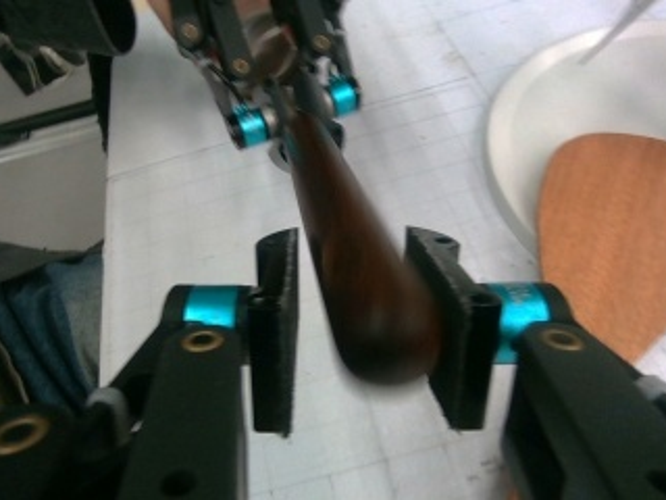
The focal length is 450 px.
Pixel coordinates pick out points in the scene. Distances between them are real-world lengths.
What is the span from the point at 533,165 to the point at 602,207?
43 millimetres

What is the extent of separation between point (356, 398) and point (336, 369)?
0.052 feet

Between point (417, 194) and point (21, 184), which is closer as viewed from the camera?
point (417, 194)

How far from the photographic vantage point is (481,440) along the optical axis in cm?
18.5

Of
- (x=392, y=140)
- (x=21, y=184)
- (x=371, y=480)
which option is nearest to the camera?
(x=371, y=480)

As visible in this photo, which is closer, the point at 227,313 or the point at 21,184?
the point at 227,313

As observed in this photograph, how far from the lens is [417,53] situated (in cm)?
31.7

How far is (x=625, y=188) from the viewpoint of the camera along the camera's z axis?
0.213 m

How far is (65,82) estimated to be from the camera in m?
1.462

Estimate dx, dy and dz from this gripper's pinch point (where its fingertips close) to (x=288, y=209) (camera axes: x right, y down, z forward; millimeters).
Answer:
(-28, -29, 143)

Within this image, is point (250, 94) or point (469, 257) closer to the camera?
point (250, 94)

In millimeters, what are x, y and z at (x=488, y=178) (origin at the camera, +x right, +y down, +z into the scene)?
(83, -39, 249)

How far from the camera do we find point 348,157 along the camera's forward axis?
0.272 metres

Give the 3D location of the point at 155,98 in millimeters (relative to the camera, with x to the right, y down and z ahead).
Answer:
(-131, -111, 323)

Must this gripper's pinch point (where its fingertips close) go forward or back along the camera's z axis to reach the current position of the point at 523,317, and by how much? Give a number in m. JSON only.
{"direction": "back", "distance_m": 0.037}

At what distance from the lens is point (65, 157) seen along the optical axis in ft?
4.251

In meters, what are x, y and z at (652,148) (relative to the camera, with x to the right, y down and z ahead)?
(0.149, -0.047, 0.219)

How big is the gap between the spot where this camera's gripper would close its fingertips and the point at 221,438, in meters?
0.067

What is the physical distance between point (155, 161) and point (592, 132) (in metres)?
0.258

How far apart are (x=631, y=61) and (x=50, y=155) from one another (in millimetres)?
1463

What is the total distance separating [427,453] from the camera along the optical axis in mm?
184

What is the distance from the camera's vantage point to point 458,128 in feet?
0.901

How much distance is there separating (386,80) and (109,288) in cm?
21.7

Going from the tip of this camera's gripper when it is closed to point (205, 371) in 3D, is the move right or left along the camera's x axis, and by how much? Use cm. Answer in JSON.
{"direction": "left", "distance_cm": 1.9}

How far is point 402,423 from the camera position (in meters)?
0.190

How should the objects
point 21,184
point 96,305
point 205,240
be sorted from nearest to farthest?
point 205,240 → point 96,305 → point 21,184

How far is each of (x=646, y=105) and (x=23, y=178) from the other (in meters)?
1.490
